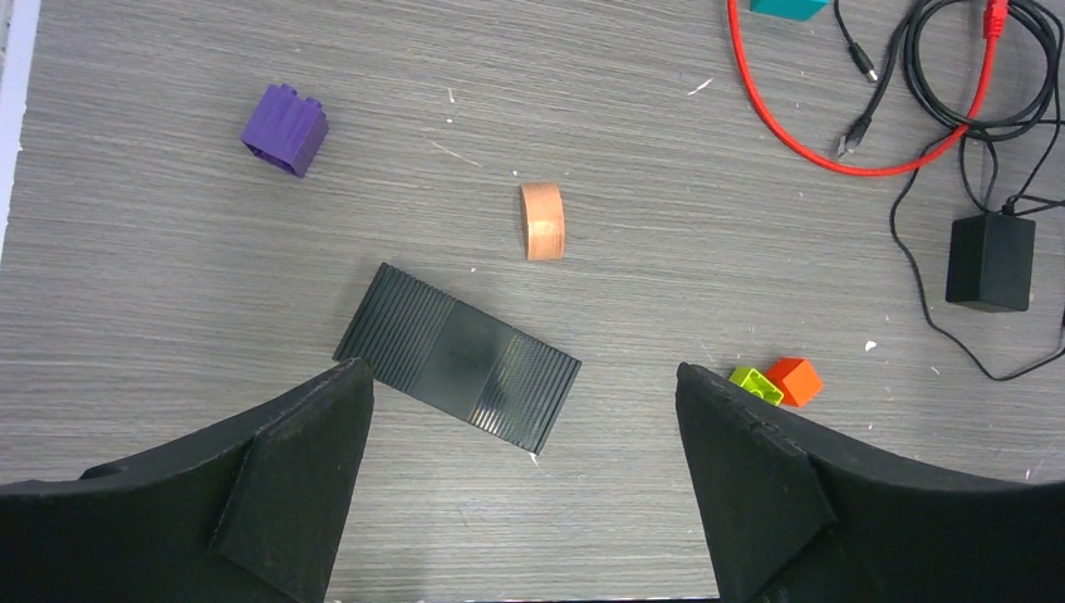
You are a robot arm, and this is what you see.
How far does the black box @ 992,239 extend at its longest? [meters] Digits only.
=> 0.075
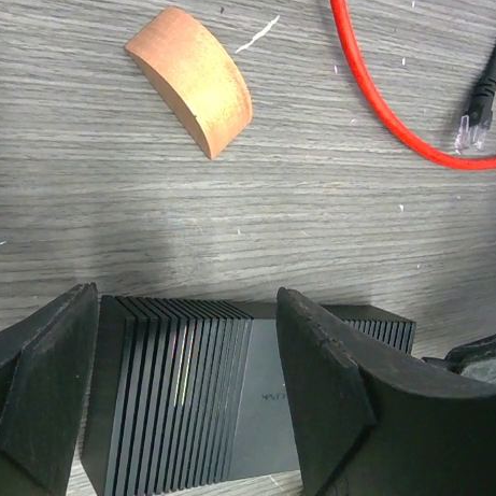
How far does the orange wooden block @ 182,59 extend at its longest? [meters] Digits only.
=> 0.051
